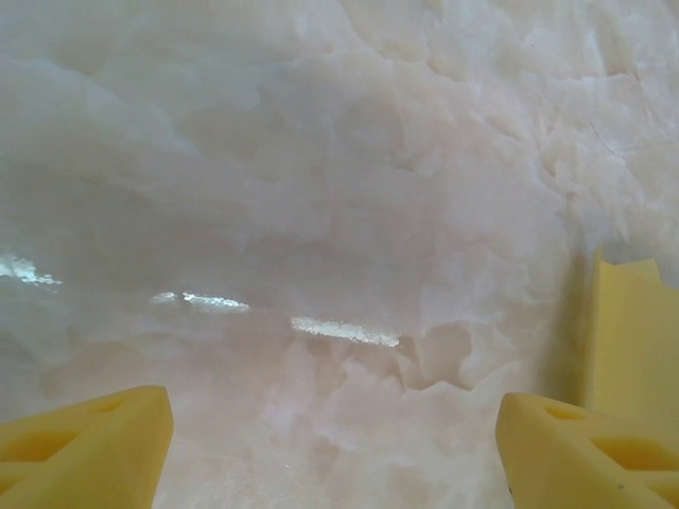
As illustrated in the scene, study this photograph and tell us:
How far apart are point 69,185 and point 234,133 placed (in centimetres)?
4.9

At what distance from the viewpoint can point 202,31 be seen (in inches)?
5.05

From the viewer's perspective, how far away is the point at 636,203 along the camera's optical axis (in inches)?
9.21

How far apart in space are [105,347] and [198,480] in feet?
0.17

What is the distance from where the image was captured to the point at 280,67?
0.14m

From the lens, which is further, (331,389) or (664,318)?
(664,318)

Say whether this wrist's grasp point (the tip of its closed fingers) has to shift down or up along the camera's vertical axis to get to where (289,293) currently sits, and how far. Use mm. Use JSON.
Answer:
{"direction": "up", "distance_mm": 22}

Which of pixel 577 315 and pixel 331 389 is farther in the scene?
pixel 577 315

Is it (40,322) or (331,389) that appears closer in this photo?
(40,322)

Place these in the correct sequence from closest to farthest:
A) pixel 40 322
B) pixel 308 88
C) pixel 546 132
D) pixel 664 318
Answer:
1. pixel 40 322
2. pixel 308 88
3. pixel 664 318
4. pixel 546 132

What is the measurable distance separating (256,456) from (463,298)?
0.10 metres

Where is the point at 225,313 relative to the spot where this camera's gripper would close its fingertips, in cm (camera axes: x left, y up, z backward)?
(3.5, 1.7, -3.7)

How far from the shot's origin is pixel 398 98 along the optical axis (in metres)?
0.16

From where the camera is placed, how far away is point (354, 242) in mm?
152

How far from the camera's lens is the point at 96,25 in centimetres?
11.5

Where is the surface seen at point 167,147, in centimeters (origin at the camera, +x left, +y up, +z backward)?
(4.9, 3.3, -12.4)

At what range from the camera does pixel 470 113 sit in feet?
0.58

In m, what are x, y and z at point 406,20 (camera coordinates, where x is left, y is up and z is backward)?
(-0.029, 0.093, -0.163)

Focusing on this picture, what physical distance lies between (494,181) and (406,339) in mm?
81

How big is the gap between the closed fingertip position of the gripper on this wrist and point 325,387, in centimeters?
5.4

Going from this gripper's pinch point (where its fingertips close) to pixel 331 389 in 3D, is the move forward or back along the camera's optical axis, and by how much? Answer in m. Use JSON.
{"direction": "forward", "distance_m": 0.054}

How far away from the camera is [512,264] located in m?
0.19

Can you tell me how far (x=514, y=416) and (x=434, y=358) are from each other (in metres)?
0.08

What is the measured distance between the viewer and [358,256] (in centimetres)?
15.3

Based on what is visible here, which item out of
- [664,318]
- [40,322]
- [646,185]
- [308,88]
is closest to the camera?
[40,322]

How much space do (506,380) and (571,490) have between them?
0.13m

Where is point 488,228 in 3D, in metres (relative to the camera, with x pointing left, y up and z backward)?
(-0.068, 0.013, -0.182)
